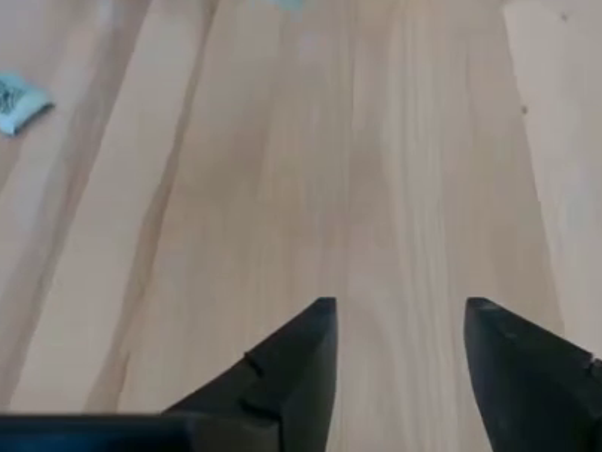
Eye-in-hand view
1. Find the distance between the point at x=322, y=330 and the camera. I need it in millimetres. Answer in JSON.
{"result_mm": 86}
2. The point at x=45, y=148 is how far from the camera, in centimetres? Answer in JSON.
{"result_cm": 28.5}
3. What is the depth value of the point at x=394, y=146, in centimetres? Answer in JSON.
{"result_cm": 25.2}
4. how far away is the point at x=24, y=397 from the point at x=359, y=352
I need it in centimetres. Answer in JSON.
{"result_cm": 14.2}
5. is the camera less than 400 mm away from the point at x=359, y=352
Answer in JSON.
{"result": true}
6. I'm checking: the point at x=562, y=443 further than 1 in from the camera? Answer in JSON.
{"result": true}
